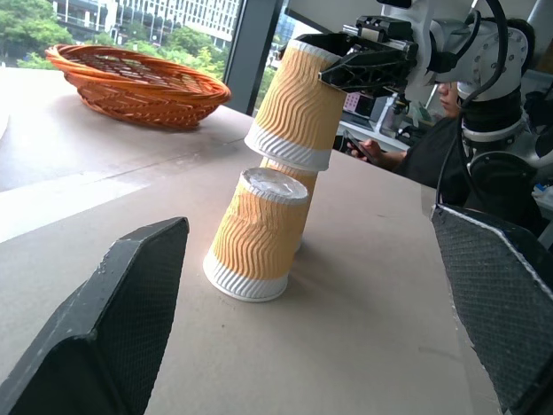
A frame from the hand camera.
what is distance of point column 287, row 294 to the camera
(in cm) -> approximately 28.0 cm
